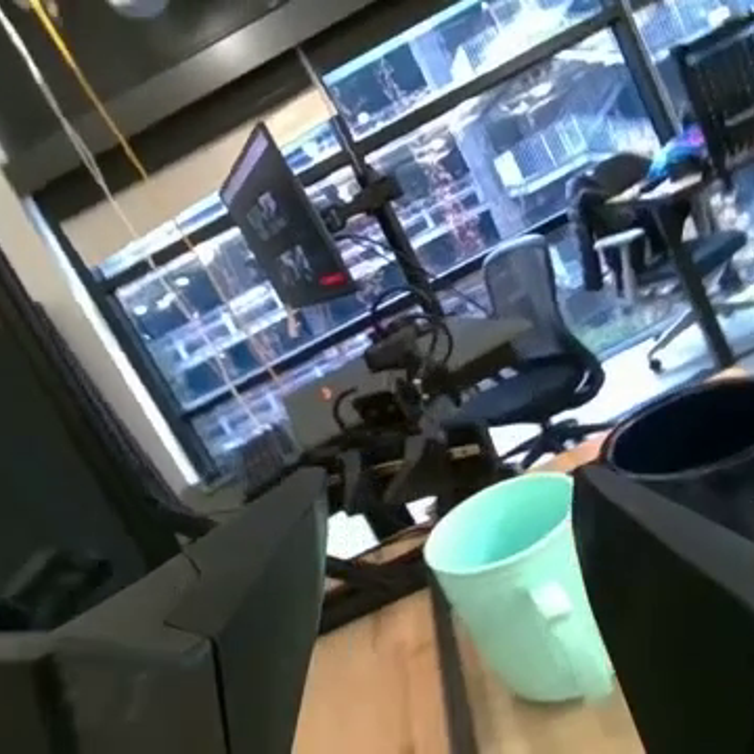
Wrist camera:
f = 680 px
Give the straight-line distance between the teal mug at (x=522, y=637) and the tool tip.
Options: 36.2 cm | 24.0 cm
24.0 cm
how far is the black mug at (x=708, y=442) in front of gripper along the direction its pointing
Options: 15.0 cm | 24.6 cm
24.6 cm
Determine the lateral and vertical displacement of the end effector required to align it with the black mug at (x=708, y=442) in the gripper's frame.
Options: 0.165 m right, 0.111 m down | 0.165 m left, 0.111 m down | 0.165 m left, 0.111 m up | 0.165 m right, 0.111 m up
0.165 m right, 0.111 m down
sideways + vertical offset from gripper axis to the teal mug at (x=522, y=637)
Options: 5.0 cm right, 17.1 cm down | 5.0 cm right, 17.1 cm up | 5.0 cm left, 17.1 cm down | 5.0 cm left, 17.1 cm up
5.0 cm right, 17.1 cm down
